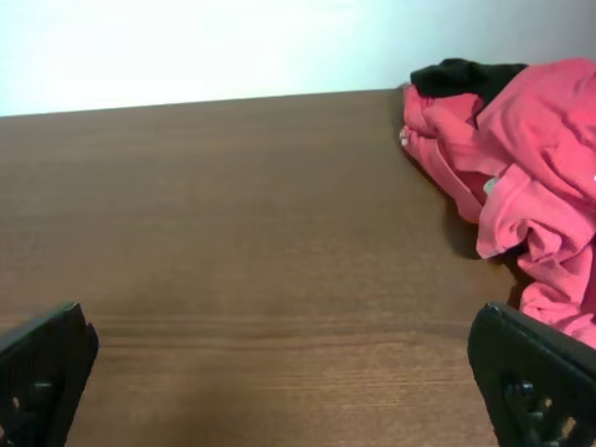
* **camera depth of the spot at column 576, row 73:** 14.8 inches
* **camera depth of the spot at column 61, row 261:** 13.3 inches
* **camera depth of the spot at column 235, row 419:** 9.1 inches
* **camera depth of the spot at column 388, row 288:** 11.9 inches
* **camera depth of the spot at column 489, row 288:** 11.8 inches
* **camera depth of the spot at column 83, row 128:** 21.1 inches
